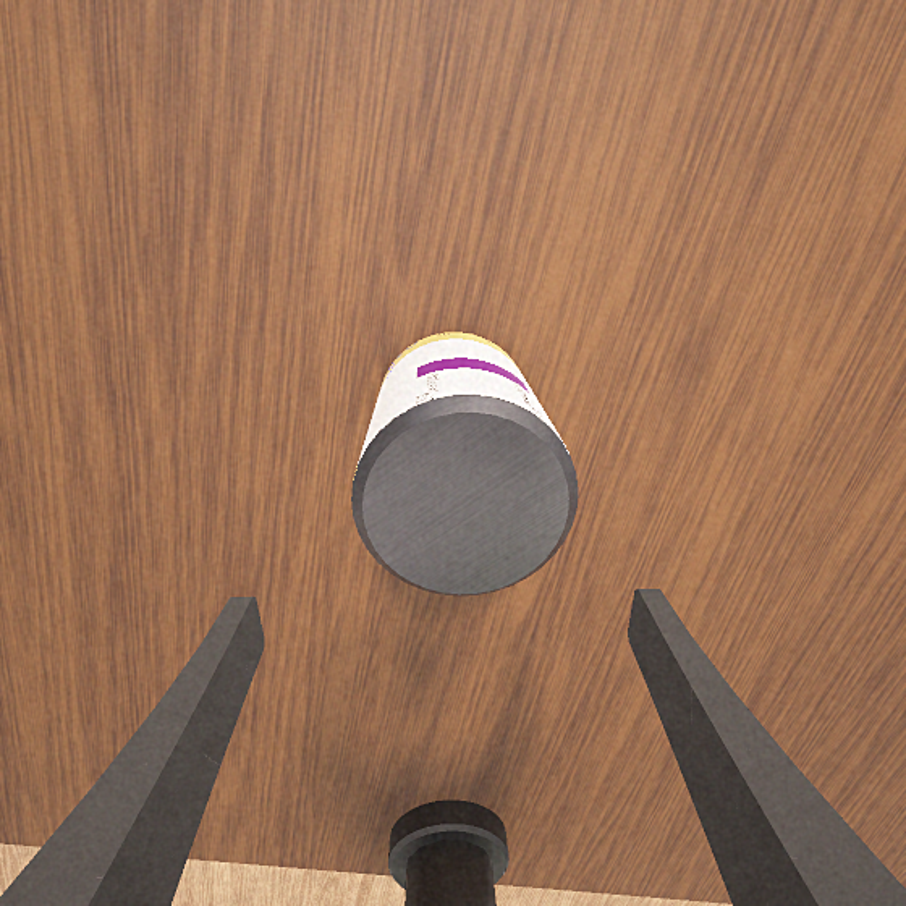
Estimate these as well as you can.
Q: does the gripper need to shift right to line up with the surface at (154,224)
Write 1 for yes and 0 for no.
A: 0
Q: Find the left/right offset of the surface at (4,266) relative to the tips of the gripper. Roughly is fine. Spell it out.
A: eight inches to the left
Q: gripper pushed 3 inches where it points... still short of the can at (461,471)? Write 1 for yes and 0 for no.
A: 0
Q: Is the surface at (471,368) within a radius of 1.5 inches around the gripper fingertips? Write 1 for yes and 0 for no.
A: 0
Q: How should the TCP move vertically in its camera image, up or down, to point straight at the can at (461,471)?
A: up
